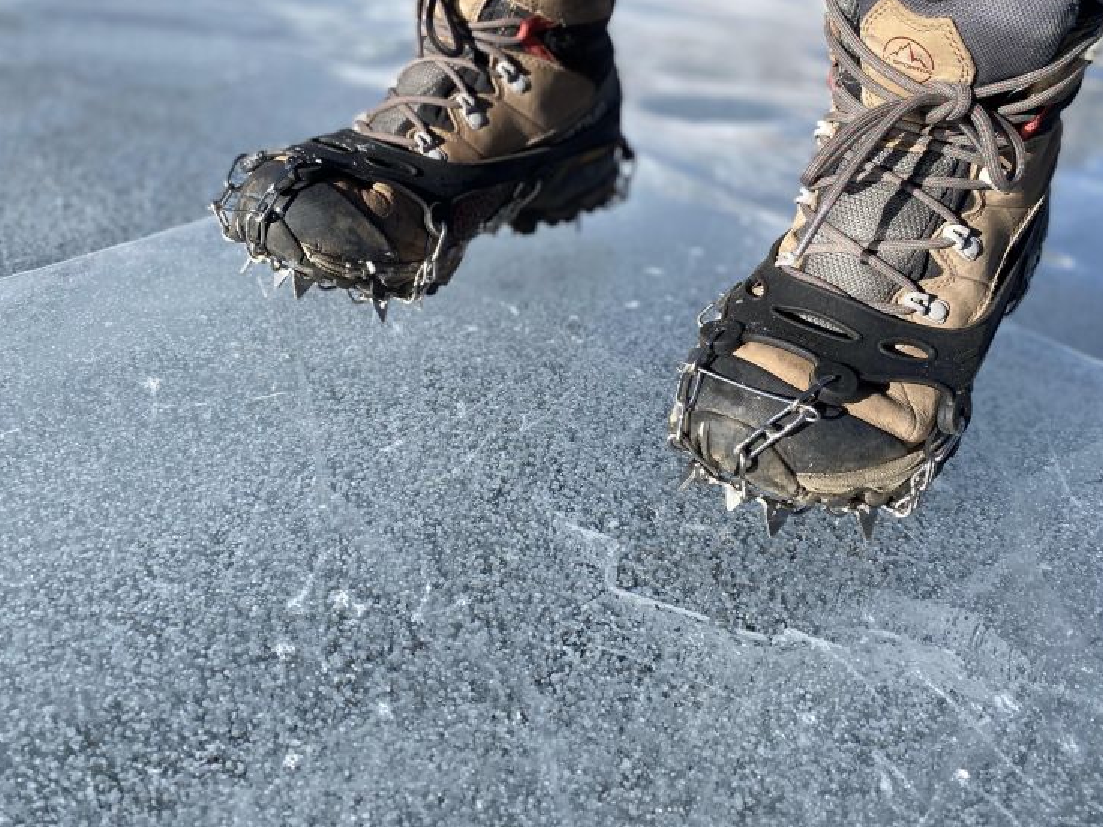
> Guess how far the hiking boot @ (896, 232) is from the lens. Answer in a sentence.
The distance between the lens and the hiking boot @ (896, 232) is 698 mm.
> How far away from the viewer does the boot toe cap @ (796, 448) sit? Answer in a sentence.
The boot toe cap @ (796, 448) has a depth from the camera of 644 mm.
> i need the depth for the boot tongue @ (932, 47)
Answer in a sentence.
Relative to the camera, the boot tongue @ (932, 47) sits at a depth of 682 mm.
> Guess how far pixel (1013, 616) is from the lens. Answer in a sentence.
Measured from the camera, pixel (1013, 616) is 672 mm away.
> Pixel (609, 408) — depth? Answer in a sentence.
The estimated depth of pixel (609, 408) from the camera is 776 mm.
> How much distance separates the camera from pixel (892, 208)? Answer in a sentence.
The distance between the lens and pixel (892, 208) is 700 mm.
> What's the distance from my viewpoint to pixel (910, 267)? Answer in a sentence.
The z-distance from the camera to pixel (910, 267) is 695 mm.
